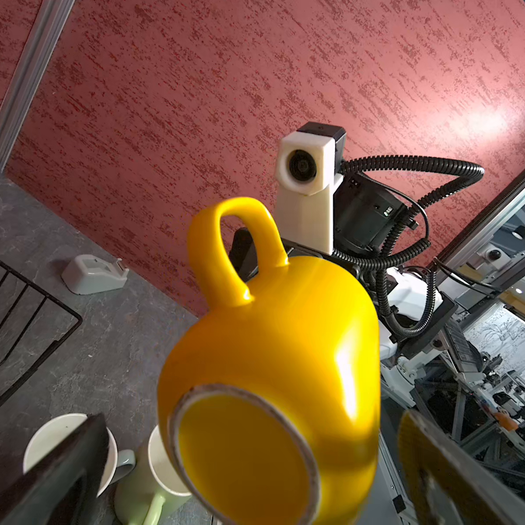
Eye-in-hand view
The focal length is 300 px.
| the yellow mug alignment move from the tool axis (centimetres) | right: 0.5, up: 2.0 |
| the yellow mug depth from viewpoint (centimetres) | 8.4 |
